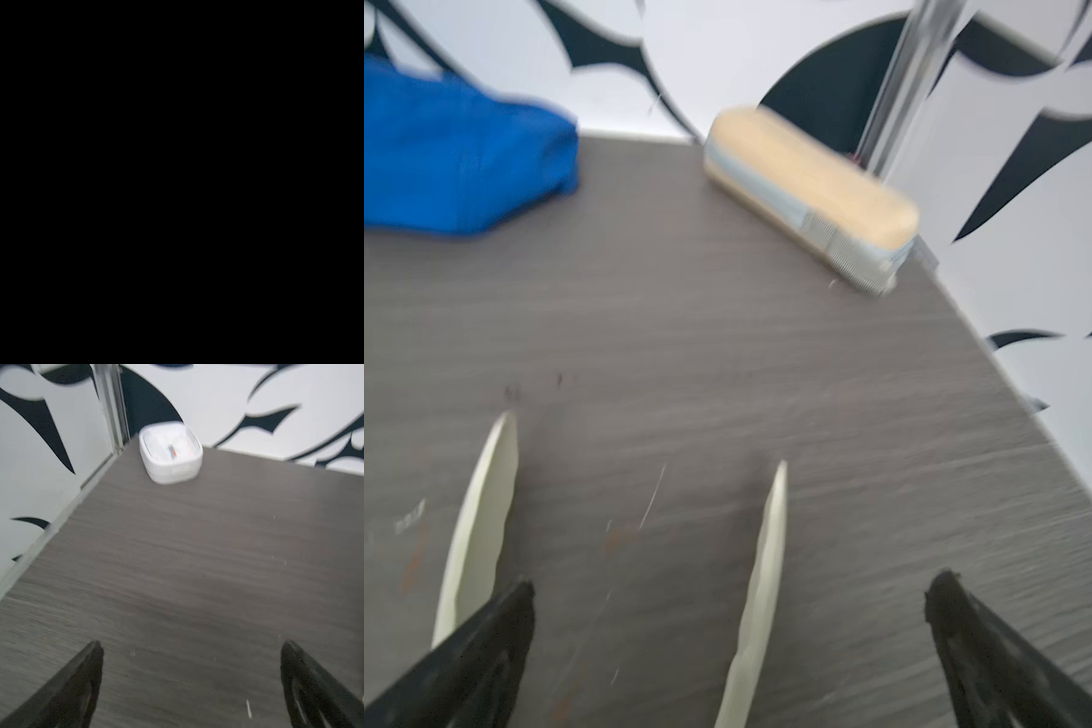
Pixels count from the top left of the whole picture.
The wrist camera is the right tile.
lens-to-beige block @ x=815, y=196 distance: 11.3 in
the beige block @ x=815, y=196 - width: 2.8 in
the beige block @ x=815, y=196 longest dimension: 6.8 in
